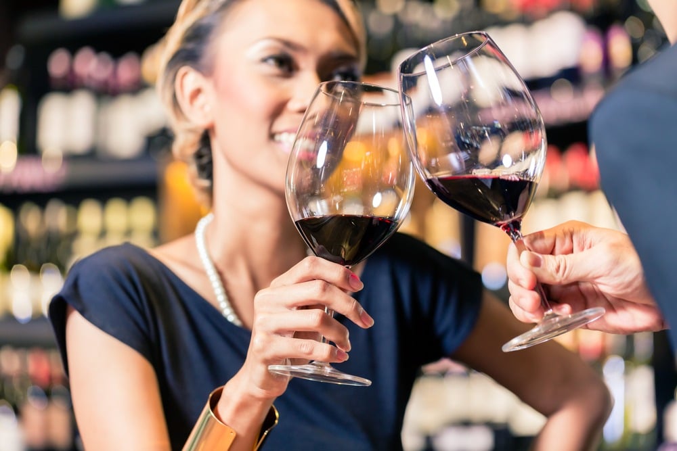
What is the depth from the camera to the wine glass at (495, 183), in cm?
70.2
